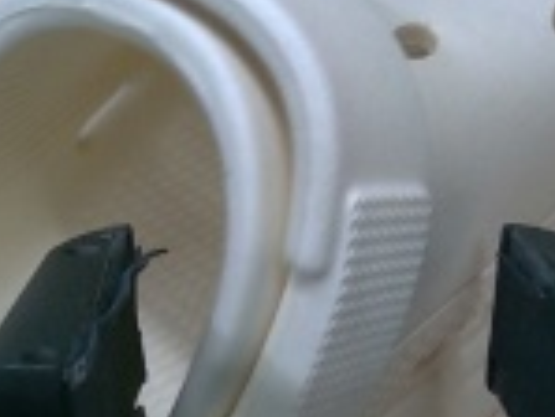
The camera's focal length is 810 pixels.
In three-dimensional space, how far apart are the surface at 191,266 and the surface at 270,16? 11.0cm
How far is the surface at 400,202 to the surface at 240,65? 2.2cm
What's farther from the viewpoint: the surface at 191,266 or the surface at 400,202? The surface at 191,266
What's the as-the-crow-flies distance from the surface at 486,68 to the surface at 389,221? 2.5cm
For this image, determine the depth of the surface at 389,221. 8.2cm
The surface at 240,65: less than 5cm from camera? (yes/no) No
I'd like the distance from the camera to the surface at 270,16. 8.2cm
